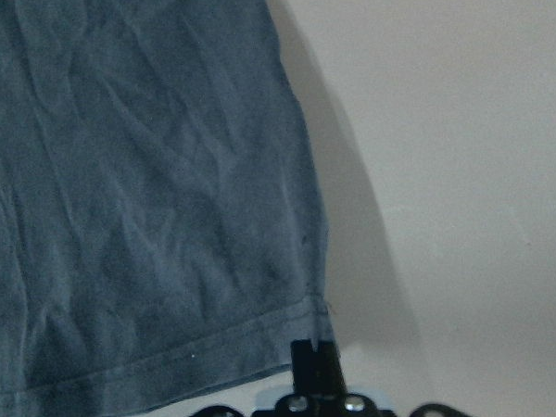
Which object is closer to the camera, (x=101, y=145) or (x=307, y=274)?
(x=307, y=274)

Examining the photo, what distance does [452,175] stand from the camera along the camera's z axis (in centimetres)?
19.2

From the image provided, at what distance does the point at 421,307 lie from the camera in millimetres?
191

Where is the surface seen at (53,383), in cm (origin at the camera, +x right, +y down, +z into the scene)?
(-10.7, 8.3, 20.4)

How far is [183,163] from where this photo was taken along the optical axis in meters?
0.205

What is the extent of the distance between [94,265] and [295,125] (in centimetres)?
11.8

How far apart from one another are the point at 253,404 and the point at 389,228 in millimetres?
101

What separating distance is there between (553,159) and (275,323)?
0.142 meters

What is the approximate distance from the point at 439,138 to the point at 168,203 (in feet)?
0.425

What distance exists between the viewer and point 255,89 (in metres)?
0.199

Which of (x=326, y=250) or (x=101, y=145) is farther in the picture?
(x=101, y=145)

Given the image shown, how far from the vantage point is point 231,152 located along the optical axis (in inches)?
7.84

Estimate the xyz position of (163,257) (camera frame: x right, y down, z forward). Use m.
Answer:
(-0.053, 0.023, 0.200)

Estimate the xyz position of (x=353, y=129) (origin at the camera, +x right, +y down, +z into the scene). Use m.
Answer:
(0.035, -0.037, 0.201)

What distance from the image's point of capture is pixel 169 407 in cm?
20.4

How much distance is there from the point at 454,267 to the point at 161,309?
13.4 cm

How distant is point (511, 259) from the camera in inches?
7.35

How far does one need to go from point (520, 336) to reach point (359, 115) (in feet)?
0.399

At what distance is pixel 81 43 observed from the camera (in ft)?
0.755

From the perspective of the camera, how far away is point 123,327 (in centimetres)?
20.2
